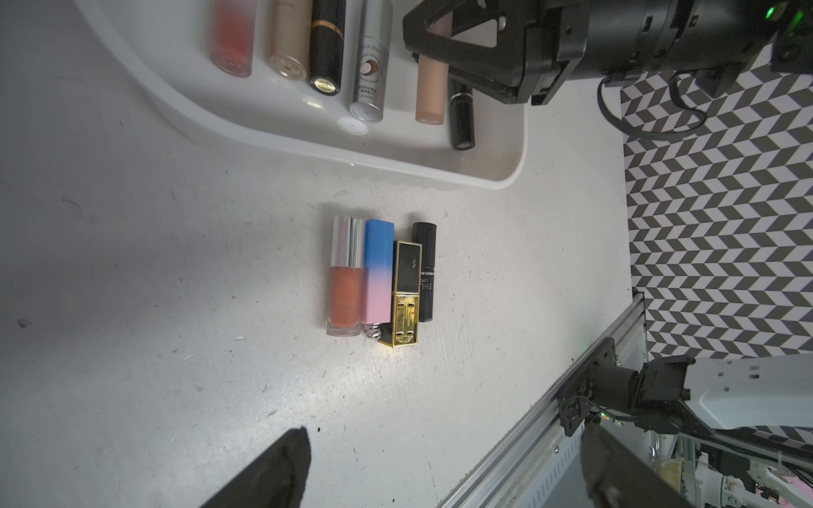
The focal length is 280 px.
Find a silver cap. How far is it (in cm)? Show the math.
Position in the image: (348, 226)
Edge pixels: (346, 266), (349, 217)
Apparent span = √((349 - 346)² + (266 - 217)²) = 49 px
Physical span ≈ 3.3 cm
Depth = focal length · physical span / apparent span = 280 · 3.3 / 49 = 18.9 cm
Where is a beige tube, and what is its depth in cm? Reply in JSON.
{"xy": [283, 43], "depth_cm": 17.1}
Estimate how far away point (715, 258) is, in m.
0.552
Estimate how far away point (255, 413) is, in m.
0.179
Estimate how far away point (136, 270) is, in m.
0.145
